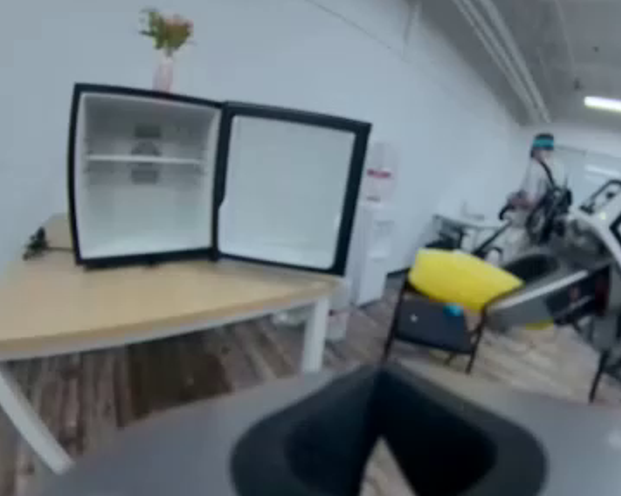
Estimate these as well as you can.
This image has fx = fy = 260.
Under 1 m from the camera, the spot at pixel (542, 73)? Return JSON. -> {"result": false}
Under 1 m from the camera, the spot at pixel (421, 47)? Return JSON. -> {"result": false}
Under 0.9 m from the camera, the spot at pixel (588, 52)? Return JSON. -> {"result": false}
